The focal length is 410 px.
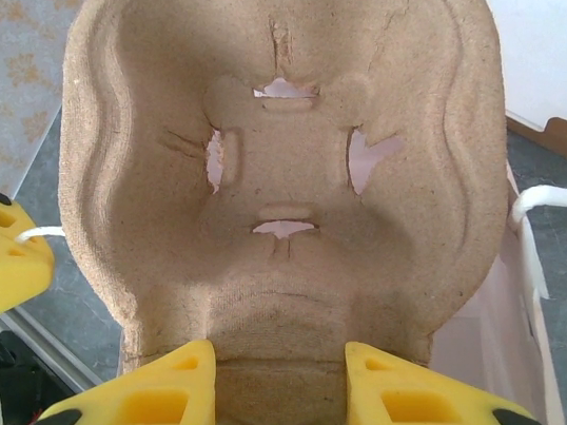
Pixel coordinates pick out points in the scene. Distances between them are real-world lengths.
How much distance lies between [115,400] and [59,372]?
50.6 centimetres

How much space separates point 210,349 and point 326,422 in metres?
0.030

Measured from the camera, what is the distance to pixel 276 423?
89 mm

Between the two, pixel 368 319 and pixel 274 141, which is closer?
pixel 368 319

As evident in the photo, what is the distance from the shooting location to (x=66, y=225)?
96mm

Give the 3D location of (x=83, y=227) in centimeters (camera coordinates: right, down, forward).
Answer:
(-4.6, 0.3, 9.5)

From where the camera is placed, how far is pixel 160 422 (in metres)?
0.072

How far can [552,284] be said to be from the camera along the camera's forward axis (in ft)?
0.998

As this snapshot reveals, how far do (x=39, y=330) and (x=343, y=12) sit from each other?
0.571 metres

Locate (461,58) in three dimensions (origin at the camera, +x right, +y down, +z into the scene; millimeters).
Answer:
(40, -35, 92)

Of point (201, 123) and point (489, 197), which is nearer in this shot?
point (489, 197)

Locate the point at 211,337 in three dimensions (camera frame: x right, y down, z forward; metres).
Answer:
(-0.016, 0.028, 0.092)

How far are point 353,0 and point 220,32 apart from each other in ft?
0.124

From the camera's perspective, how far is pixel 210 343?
0.088 m

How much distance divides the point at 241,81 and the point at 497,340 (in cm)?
28.6

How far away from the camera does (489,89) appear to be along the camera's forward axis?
91 millimetres

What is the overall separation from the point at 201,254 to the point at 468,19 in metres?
0.088

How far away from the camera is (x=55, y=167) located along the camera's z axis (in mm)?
600

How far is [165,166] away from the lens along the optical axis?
0.372 feet

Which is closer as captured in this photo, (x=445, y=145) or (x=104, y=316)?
(x=445, y=145)

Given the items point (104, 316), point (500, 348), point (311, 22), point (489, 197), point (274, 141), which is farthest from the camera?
point (104, 316)

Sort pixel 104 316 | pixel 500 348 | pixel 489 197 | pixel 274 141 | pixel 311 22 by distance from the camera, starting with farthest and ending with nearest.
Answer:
pixel 104 316, pixel 500 348, pixel 274 141, pixel 311 22, pixel 489 197

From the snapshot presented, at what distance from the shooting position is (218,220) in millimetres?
129
